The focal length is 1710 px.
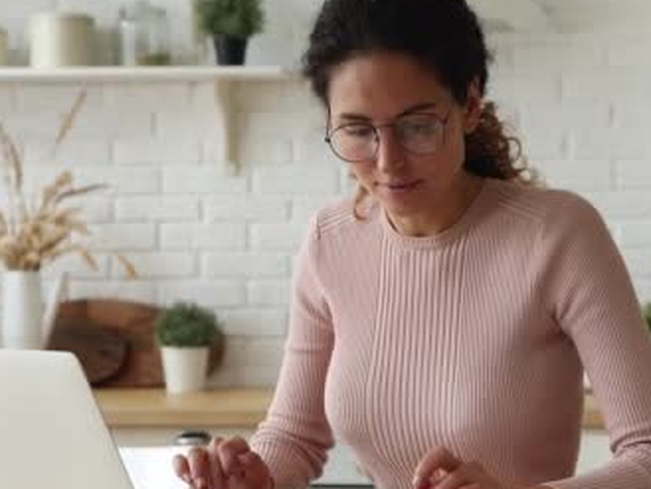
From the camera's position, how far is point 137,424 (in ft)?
13.4

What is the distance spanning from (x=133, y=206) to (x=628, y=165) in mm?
1336

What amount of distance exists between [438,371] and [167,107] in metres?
2.47

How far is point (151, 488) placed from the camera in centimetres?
269

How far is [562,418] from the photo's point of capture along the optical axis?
90.9 inches

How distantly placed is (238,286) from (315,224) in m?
2.12

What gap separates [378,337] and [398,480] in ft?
0.66

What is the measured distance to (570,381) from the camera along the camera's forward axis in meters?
2.31

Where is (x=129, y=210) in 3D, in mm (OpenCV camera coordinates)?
(-529, -91, 4665)

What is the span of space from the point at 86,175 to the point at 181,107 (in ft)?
1.05

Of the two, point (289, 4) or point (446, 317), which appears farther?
point (289, 4)

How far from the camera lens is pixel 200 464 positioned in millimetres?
2169

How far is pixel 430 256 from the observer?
238cm

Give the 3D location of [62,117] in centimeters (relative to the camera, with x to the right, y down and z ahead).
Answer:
(-71, -34, 469)

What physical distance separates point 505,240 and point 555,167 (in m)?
2.17

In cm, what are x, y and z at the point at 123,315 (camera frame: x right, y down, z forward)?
(-54, 19, 463)

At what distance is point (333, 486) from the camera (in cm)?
399

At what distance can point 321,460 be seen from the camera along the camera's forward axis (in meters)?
2.48

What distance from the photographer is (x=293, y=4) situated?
4.57 m

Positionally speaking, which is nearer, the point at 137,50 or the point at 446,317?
the point at 446,317

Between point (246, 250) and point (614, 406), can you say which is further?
point (246, 250)
